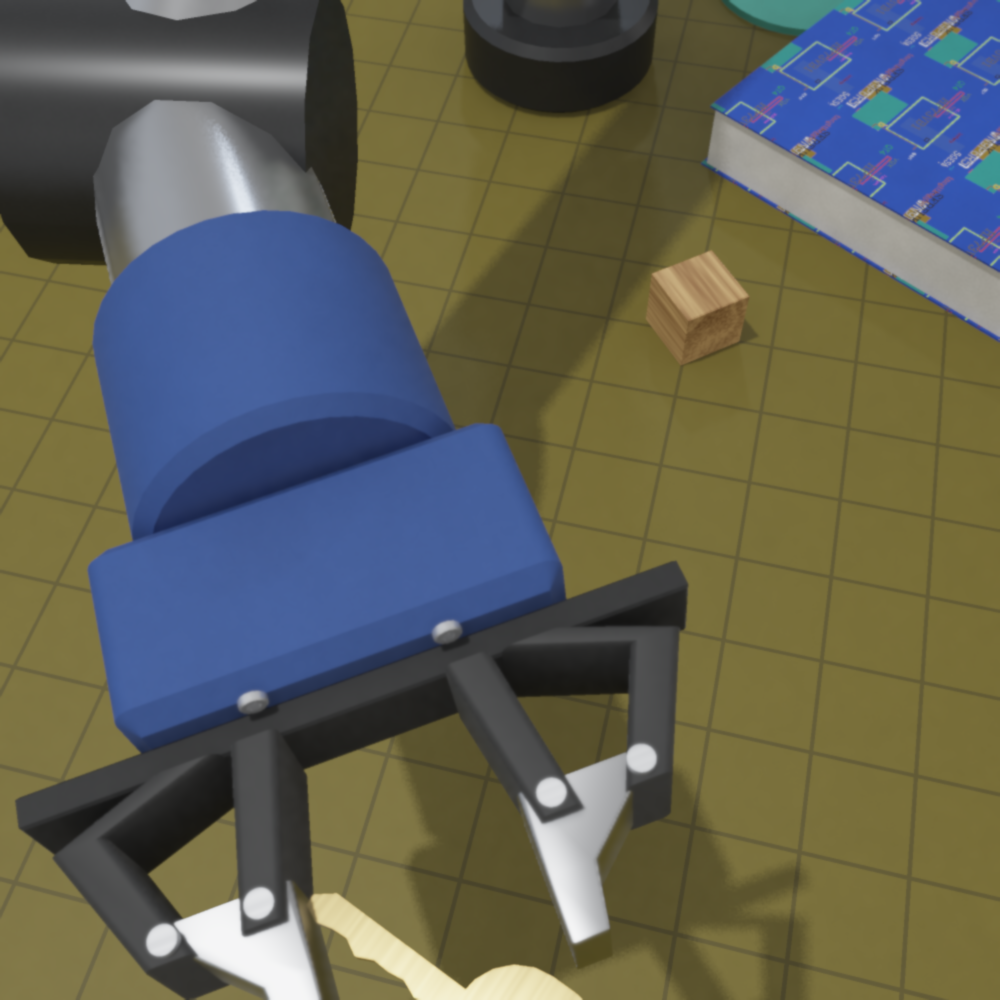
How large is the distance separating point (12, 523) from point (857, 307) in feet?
1.112

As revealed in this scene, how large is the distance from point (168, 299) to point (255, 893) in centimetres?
11.0

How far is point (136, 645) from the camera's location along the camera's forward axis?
202 mm

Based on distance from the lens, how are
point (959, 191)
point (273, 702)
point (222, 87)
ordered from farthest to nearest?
point (959, 191) → point (222, 87) → point (273, 702)

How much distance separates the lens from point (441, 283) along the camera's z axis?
0.501 meters

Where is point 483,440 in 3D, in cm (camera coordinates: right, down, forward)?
(-0.3, -1.1, 21.9)

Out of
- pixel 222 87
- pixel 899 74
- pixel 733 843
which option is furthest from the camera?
pixel 899 74

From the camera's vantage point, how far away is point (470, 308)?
493 mm

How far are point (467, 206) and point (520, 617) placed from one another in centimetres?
35.1

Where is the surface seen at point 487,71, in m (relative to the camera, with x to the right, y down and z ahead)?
(-0.006, -0.196, 0.552)

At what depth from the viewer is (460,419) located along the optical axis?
1.519 ft

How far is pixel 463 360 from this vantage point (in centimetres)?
47.9

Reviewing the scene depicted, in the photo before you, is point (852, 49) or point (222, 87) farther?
point (852, 49)

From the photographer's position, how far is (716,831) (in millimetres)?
375

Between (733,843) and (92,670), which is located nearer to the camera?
(733,843)

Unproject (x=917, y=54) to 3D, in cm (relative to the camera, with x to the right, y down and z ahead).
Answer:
(18.2, -19.5, 52.6)

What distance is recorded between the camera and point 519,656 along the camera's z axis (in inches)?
8.04

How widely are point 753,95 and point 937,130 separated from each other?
0.077 metres

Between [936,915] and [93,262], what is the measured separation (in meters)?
0.303

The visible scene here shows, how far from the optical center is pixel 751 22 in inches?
23.24

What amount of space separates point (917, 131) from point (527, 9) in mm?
177

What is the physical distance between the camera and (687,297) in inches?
18.06
